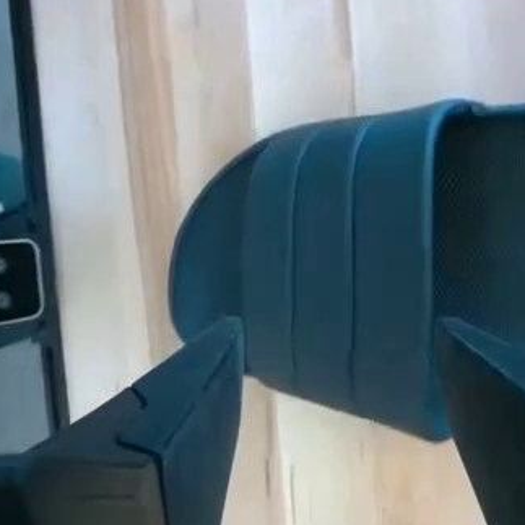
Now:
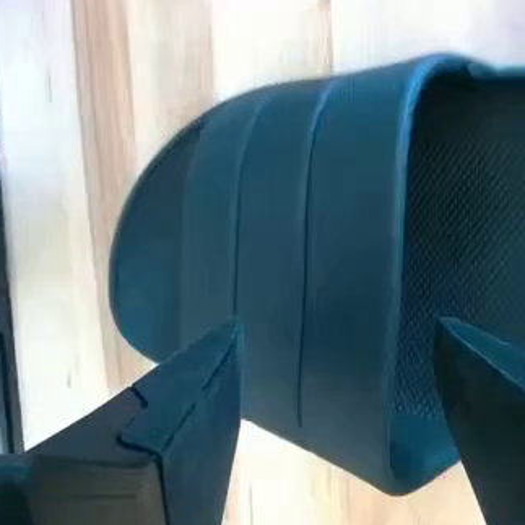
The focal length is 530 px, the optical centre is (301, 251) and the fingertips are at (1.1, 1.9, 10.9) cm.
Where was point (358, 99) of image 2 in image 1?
[390, 136]
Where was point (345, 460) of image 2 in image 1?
[393, 421]
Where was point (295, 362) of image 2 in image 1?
[346, 350]
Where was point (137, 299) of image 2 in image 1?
[197, 307]
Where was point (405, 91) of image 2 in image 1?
[428, 130]
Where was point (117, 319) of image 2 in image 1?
[176, 324]
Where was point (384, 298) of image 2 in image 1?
[420, 294]
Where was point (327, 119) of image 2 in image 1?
[365, 151]
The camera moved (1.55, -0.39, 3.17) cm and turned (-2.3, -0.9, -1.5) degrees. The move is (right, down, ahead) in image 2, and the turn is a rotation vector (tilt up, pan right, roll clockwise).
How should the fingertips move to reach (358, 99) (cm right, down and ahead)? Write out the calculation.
In image 1: (390, 136)
Lens distortion: small
Without the rotation = (390, 136) rotated by (2.3, 0.9, 1.5) degrees = (403, 116)
Shift in x = 403 - 358 = 45 px
Pixels from centre = 403 - 301 = 102 px
Depth = (focal length × move right - pixels from centre × move ahead) / shift = (530 × 1.55 - 102 × 3.17) / 45 = (821.5 - 323.34) / 45 = 498.16 / 45 = 11.1 cm
Right of the camera = (x - centre x) × depth / focal length = (358 - 301) × 11.1 / 530 = 1.2 cm
Down from the camera = (y - centre y) × depth / focal length = (99 - 251) × 11.1 / 530 = -3.2 cm
From the fingertips = (right, down, depth) - fingertips = (1.2, -3.2, 11.1) - (1.1, 1.9, 10.9) = (0.1, -5.1, 0.2) cm
Is that point where the fingertips would close? no
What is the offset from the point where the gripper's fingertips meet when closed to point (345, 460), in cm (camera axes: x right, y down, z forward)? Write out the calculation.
In image 1: (393, 421)
Lens distortion: small
Without the rotation = (393, 421) rotated by (2.3, 0.9, 1.5) degrees = (396, 401)
Shift in y = 401 - 460 = -59 px
Pixels from centre = 401 - 251 = 150 px
Depth = (focal length × move down - pixels from centre × move ahead) / shift = (530 × (-0.39) - 150 × 3.17) / (-59) = (-206.7 - 475.5) / (-59) = -682.2 / (-59) = 11.6 cm
Right of the camera = (x - centre x) × depth / focal length = (345 - 301) × 11.6 / 530 = 1.0 cm
Down from the camera = (y - centre y) × depth / focal length = (460 - 251) × 11.6 / 530 = 4.6 cm
From the fingertips = (right, down, depth) - fingertips = (1.0, 4.6, 11.6) - (1.1, 1.9, 10.9) = (-0.1, 2.7, 0.7) cm
Is that point where the fingertips would close? no
